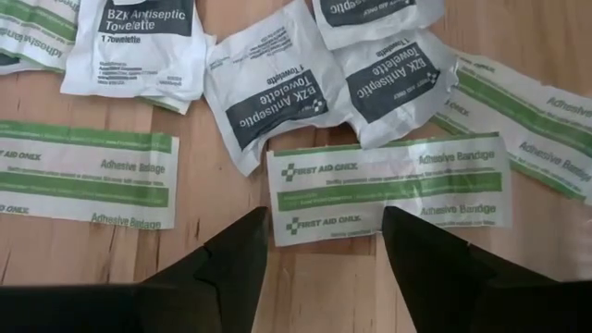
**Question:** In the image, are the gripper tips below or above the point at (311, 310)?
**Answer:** Above

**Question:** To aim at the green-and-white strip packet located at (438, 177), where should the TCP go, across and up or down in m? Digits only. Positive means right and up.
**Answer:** [+0.042, +0.012]

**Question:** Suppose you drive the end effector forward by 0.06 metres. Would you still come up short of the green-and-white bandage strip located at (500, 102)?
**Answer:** No

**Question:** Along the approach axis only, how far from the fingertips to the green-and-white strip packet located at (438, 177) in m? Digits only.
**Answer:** 0.010

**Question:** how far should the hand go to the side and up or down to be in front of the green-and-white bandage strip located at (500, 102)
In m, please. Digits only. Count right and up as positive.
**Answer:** [+0.068, +0.038]

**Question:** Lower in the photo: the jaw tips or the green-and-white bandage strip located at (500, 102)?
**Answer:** The jaw tips

